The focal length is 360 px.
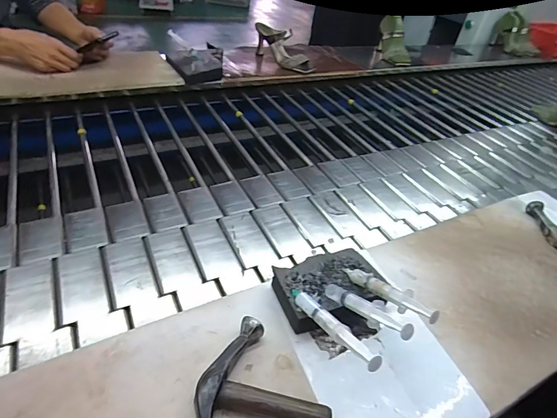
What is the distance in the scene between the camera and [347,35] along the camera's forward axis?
1.726 meters

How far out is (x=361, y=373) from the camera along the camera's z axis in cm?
40.6

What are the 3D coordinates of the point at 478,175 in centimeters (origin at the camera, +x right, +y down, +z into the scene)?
(49.2, -8.2, 89.1)

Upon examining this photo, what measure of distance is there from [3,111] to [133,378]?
0.790 m

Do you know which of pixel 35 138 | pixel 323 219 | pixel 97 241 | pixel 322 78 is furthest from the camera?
pixel 322 78

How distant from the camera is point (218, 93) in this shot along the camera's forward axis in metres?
1.057

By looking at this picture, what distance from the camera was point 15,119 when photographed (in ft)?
2.743

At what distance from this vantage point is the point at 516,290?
0.534 metres

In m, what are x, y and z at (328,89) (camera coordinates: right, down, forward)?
(0.165, -0.397, 1.202)

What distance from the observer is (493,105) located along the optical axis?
129.6cm

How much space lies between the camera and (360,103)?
118.7cm

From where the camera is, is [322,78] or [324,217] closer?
[324,217]

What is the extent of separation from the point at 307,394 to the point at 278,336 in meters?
0.071

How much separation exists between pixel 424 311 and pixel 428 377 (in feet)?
0.304

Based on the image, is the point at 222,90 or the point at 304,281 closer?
the point at 304,281

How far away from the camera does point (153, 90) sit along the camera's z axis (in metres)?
0.981

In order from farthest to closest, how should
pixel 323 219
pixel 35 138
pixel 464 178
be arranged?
pixel 35 138, pixel 464 178, pixel 323 219

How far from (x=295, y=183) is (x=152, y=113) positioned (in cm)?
48.4

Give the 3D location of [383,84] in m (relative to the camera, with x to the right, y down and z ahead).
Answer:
(0.378, -0.447, 1.305)

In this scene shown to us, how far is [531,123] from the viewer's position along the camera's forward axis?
1.183 metres

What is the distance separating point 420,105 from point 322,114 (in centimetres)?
37.7

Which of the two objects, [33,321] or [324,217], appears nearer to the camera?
[33,321]

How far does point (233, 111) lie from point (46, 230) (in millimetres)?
605
